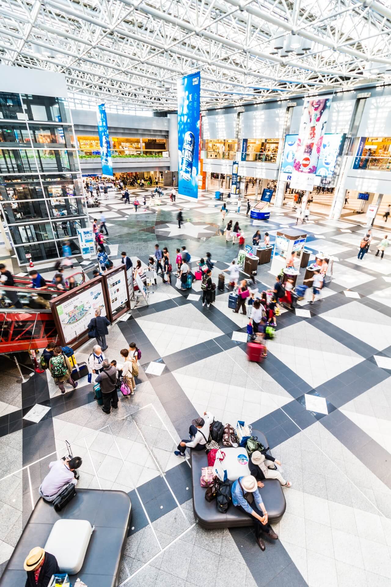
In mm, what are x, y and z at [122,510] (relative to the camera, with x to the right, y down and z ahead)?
(-1181, 3529, 4293)

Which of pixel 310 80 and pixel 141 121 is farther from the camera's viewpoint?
pixel 141 121

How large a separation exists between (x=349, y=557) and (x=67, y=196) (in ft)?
56.6

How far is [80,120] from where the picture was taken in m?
36.4

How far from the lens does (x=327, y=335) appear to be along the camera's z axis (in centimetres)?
922

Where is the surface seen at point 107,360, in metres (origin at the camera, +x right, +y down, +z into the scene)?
(-2.08, 1.57, 6.19)

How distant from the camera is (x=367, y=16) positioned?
11750 mm

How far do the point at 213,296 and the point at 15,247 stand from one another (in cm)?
1098

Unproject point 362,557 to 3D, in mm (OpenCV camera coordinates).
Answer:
(2595, 4092, 4090)

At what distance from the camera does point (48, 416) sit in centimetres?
627

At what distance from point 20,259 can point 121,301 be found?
841cm

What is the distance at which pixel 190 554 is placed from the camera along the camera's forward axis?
13.4 feet

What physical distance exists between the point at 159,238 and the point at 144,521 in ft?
53.2

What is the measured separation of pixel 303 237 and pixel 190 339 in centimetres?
773

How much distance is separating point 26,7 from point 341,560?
20767 mm

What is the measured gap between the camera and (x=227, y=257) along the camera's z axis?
51.6ft

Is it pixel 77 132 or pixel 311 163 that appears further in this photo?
pixel 77 132

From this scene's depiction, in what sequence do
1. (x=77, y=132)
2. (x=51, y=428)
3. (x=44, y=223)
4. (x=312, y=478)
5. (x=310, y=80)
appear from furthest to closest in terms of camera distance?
(x=77, y=132) → (x=310, y=80) → (x=44, y=223) → (x=51, y=428) → (x=312, y=478)

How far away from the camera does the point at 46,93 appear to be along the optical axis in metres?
12.6

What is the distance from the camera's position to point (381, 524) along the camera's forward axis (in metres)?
4.50

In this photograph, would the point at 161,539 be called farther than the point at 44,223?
No

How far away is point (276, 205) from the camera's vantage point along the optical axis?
100ft

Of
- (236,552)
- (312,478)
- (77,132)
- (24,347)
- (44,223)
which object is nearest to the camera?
(236,552)
